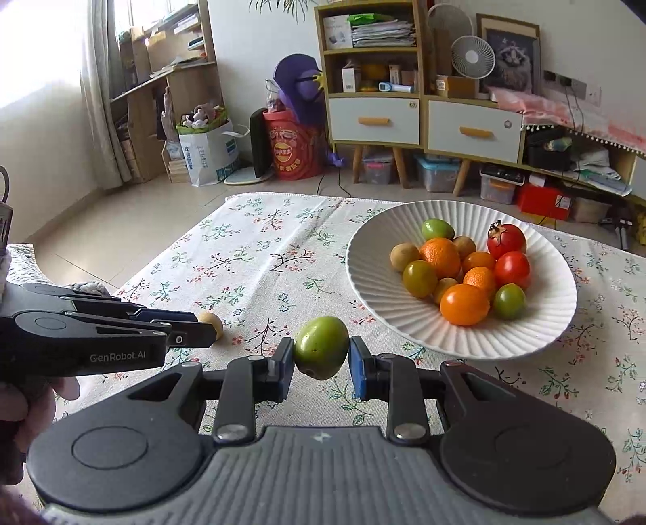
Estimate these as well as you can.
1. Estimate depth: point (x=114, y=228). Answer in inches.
Point (x=114, y=228) sits about 51.9 in away.
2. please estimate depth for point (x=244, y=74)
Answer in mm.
Estimated at 1334 mm.
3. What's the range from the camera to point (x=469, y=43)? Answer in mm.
Somewhere near 763 mm.
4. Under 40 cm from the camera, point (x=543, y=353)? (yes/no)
Yes.
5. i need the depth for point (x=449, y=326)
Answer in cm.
20.5 cm, roughly.
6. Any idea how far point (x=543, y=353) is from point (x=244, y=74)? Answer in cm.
Approximately 172.7 cm.
